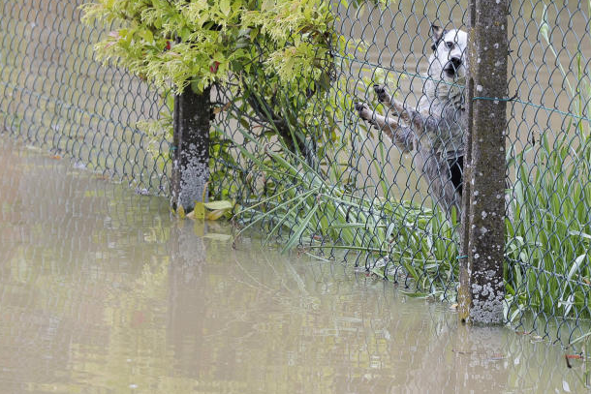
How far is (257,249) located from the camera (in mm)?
9529

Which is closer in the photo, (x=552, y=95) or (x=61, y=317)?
(x=61, y=317)

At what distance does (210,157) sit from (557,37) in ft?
31.6

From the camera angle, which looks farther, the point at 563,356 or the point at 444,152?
the point at 444,152

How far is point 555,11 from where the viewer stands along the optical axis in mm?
20319

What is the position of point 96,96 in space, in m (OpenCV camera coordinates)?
(-1.42, -0.72, 15.80)

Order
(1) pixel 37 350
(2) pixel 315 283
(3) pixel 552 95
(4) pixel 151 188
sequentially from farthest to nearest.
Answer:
(3) pixel 552 95 > (4) pixel 151 188 > (2) pixel 315 283 > (1) pixel 37 350

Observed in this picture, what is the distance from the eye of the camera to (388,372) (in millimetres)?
7112

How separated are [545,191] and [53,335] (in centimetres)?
192

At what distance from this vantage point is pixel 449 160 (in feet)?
30.1

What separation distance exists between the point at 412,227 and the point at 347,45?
109 cm

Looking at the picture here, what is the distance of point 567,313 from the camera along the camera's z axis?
7613mm

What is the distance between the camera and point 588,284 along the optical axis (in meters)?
7.56

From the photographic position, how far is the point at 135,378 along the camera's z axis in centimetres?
676

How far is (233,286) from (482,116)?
1526mm

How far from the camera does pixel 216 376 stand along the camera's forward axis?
6.87 metres

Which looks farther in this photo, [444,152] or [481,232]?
[444,152]

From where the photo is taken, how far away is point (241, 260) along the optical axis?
9218 mm

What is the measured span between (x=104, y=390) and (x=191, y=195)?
3.79 metres

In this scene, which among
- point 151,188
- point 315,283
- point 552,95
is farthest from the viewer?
point 552,95

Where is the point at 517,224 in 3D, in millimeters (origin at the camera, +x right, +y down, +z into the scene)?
(809, 99, 8066)

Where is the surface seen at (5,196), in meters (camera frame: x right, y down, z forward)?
(-1.40, 0.00, 10.68)

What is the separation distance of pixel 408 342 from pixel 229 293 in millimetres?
1036
